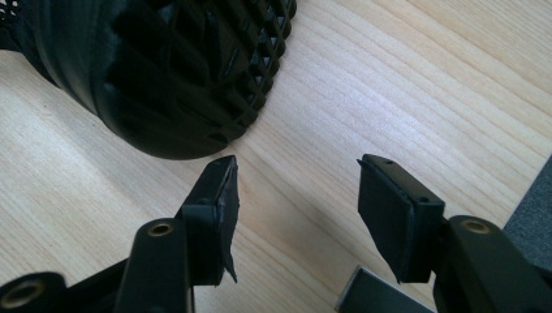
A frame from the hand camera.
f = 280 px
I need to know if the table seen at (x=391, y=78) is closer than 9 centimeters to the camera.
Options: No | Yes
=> No
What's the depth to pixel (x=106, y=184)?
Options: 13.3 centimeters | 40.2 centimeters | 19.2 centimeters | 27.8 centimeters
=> 13.3 centimeters
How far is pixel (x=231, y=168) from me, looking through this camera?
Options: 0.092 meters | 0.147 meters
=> 0.092 meters
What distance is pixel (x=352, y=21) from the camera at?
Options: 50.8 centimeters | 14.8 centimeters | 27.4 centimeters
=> 14.8 centimeters
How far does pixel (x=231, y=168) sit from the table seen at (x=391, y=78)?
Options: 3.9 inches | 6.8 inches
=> 3.9 inches
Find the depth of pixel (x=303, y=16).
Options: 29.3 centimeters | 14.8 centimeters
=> 14.8 centimeters
